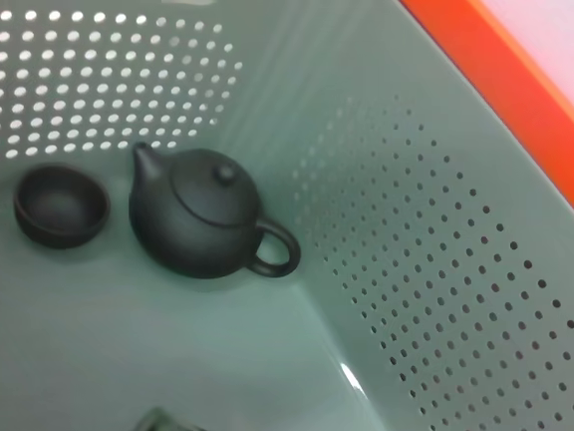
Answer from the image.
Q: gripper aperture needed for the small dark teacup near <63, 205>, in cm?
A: around 4.9 cm
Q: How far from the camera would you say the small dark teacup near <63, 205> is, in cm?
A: around 32.2 cm
